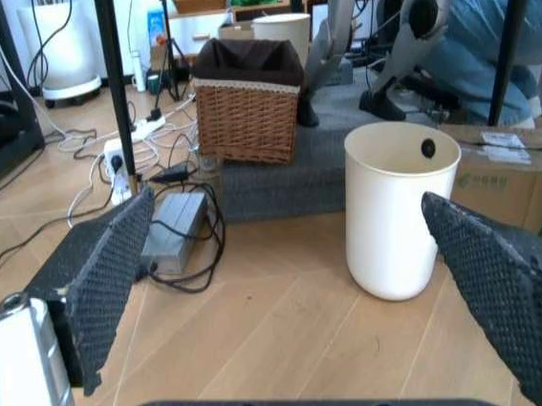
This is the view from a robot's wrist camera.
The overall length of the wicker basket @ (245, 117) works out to 292 millimetres.
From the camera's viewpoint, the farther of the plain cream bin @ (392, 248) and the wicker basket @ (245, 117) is the wicker basket.
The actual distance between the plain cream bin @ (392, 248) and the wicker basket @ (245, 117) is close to 498 millimetres.
